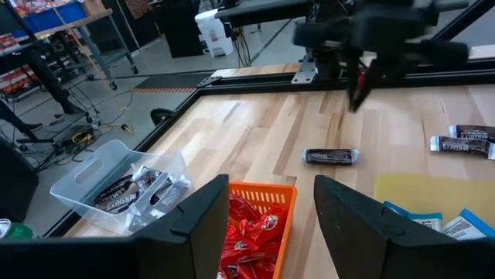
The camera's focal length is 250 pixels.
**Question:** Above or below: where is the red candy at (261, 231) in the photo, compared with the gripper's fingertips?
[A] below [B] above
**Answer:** [A]

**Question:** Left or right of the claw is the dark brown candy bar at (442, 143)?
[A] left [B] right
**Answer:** [B]

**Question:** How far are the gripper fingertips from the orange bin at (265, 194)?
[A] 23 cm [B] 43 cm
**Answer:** [A]

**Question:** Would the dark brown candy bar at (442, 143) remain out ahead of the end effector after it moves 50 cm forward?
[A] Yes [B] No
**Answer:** [B]

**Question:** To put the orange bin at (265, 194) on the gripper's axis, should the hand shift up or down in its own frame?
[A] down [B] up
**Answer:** [A]

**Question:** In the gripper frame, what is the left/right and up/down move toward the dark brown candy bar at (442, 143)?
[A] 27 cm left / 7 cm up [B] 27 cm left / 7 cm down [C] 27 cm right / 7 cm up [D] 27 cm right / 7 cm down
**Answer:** [D]

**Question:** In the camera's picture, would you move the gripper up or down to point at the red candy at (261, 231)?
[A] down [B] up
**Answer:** [A]

